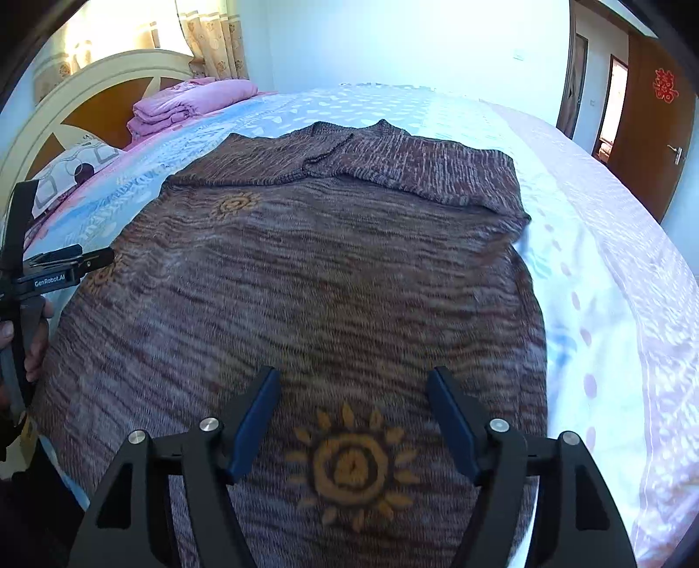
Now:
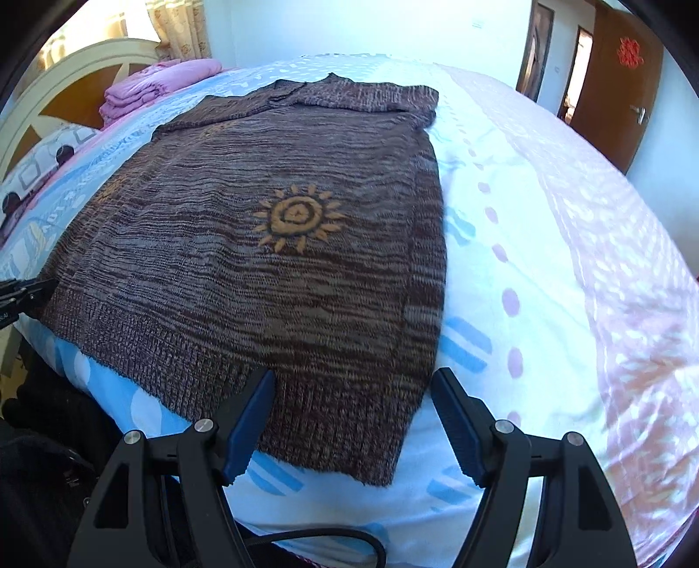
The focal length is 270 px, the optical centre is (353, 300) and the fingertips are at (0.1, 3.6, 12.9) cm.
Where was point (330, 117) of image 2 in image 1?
[392, 213]
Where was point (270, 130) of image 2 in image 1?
[306, 238]
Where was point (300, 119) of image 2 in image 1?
[349, 214]
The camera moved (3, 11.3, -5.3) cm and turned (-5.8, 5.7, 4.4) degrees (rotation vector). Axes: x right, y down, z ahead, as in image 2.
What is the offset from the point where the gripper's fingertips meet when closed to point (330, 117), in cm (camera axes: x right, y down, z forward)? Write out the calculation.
In image 1: (392, 213)
Lens distortion: too large to triangulate
Estimated depth ≈ 24.4 cm
Right of the camera ≈ -2.4 cm
Down from the camera ≈ -19.9 cm
Offset = (right, down, depth) - fingertips = (-2.4, -19.9, 24.4) - (0.1, 3.6, 12.9) = (-2.5, -23.5, 11.5) cm
If I closed now, would that point be between the fingertips? no
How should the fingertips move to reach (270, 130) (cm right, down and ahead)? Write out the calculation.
In image 1: (306, 238)
Lens distortion: too large to triangulate
Estimated depth ≈ 22.2 cm
Right of the camera ≈ -8.3 cm
Down from the camera ≈ -17.0 cm
Offset = (right, down, depth) - fingertips = (-8.3, -17.0, 22.2) - (0.1, 3.6, 12.9) = (-8.4, -20.6, 9.3) cm
If I closed now, would that point be between the fingertips? no
